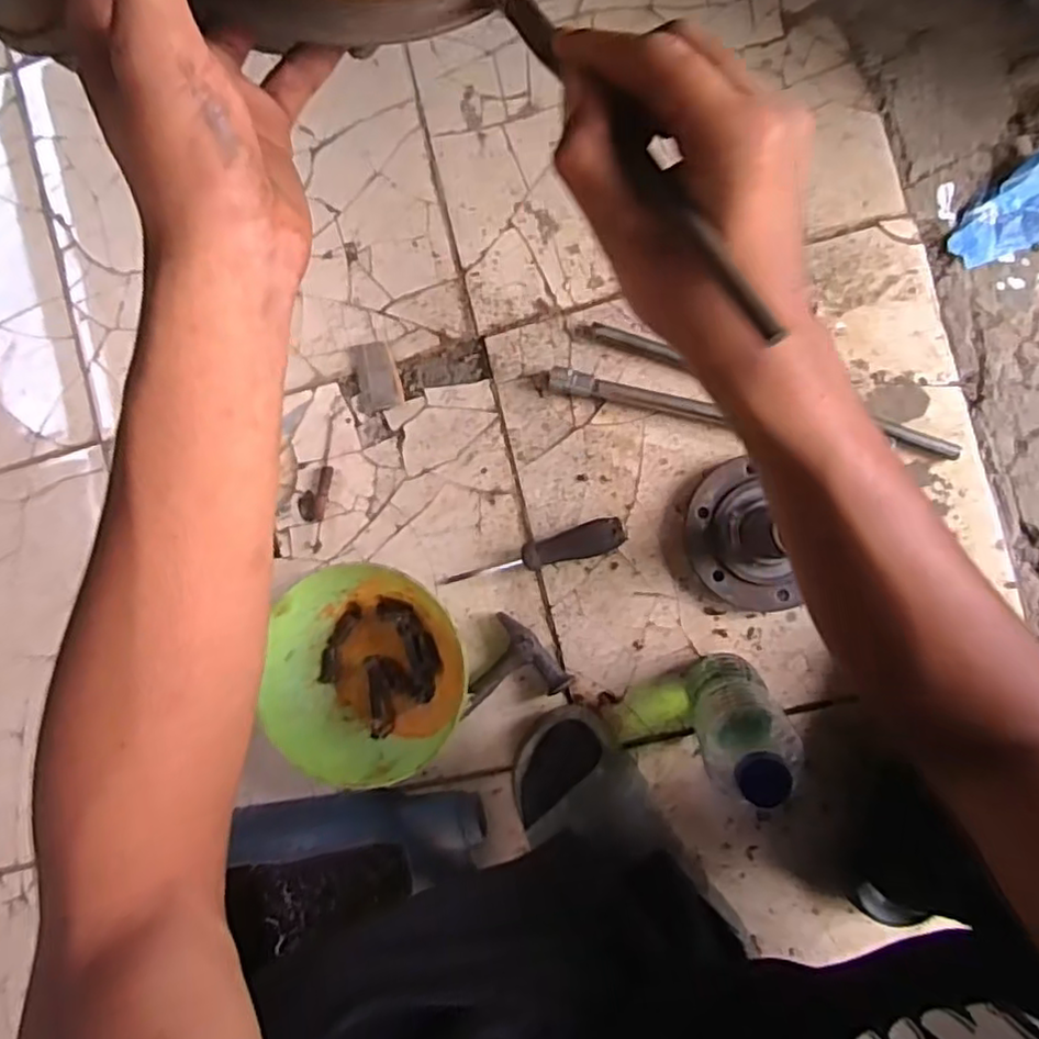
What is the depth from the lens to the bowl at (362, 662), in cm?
64.6
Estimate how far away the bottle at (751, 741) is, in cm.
54.2
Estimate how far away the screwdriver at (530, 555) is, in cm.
65.8
